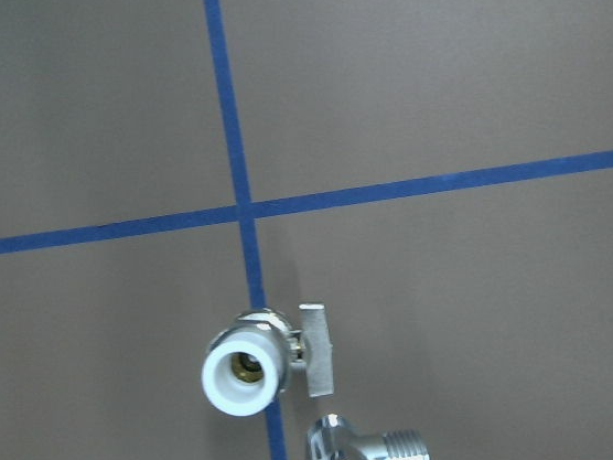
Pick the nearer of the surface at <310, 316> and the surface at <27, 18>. the surface at <310, 316>
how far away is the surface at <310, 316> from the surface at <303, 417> 9.0 cm
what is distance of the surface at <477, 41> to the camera 30.7 cm
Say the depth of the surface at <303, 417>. 31.7 cm
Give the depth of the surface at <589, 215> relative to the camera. 30.2 cm
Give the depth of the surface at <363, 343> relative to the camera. 31.4 cm
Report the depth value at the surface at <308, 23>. 31.6 cm
